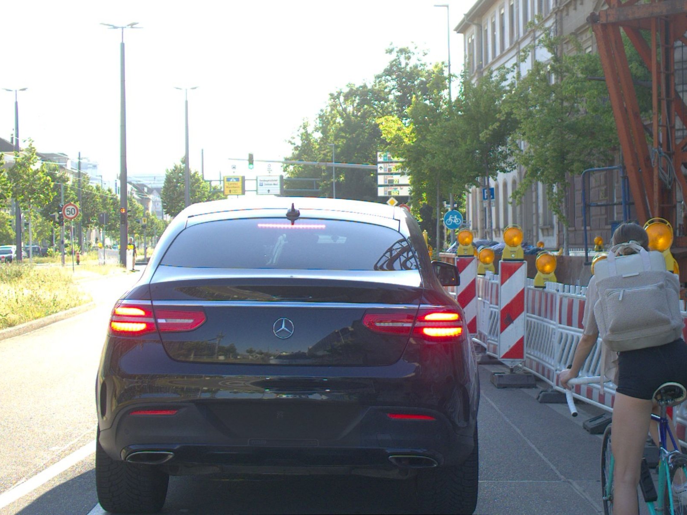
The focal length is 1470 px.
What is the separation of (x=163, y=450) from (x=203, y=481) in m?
0.90

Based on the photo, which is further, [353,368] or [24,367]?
[24,367]

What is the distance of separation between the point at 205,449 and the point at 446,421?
1.16 m

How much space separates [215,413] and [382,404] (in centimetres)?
80

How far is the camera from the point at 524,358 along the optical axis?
15.4m

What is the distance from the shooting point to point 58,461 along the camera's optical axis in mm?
9896

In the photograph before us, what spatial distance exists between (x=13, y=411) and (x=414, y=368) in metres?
6.54

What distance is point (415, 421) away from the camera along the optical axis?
699 centimetres

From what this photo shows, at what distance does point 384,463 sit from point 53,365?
1072 cm

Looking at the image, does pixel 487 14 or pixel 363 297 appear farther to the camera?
pixel 487 14

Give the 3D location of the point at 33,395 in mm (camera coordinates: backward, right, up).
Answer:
(-13816, -2901, -1285)

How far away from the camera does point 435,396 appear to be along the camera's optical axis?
23.1ft

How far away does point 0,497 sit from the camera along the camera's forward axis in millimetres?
8599

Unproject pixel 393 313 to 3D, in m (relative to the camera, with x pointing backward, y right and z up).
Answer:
(-7.07, 0.24, -0.27)

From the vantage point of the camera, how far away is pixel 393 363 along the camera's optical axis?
6.98 metres

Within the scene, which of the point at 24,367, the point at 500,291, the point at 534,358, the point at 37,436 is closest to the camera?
the point at 37,436

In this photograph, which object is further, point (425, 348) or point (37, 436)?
point (37, 436)

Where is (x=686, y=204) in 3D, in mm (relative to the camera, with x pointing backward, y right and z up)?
(-15611, 3650, 563)

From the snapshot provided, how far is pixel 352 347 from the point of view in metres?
7.00

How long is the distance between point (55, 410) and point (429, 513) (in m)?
5.65

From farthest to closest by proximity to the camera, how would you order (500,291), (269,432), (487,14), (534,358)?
(487,14)
(500,291)
(534,358)
(269,432)

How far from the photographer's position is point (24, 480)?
29.9 ft

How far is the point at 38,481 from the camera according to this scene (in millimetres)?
9068
